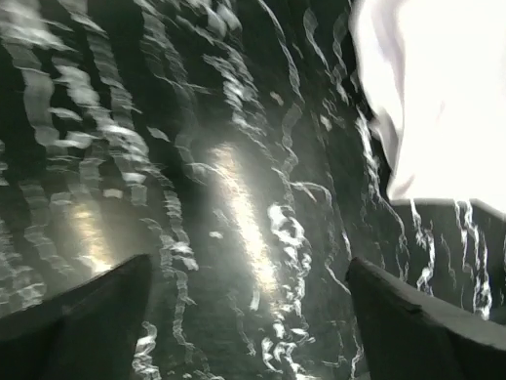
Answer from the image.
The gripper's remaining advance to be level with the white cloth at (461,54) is 9 inches.
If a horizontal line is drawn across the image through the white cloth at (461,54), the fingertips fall below it.
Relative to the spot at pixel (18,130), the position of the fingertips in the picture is lower.
